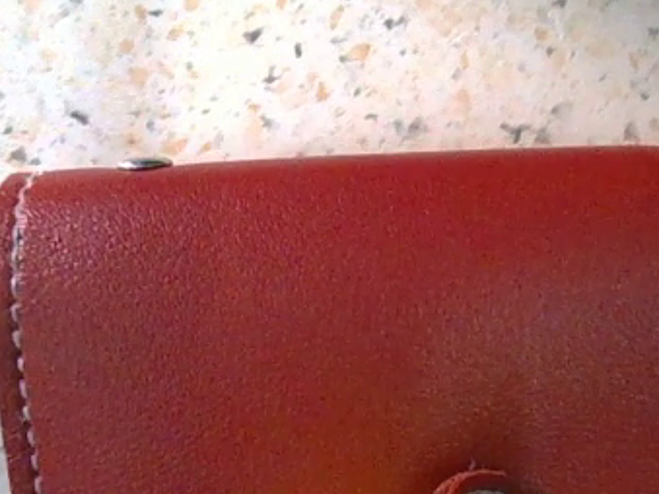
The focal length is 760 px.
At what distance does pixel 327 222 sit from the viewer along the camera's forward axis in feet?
0.30

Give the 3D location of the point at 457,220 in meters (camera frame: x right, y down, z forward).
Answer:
(0.015, -0.003, 0.090)

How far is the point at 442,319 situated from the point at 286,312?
0.060ft

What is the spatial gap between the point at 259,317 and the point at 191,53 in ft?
0.14

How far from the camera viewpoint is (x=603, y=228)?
88 mm

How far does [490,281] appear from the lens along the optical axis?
89mm

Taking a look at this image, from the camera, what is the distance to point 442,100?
0.11 meters

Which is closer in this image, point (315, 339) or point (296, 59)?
point (315, 339)

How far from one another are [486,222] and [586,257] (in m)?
0.01

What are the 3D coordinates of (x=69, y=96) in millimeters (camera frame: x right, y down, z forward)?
(-37, -21, 117)

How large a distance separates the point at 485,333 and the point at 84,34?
7.2 centimetres

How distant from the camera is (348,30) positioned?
112mm

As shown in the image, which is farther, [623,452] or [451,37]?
[451,37]

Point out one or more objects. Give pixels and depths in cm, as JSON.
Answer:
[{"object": "closed card holder", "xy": [407, 339], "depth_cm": 9.0}]

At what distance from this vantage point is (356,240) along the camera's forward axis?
0.09 m

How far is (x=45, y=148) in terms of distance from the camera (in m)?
0.12

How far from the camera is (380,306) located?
0.297ft
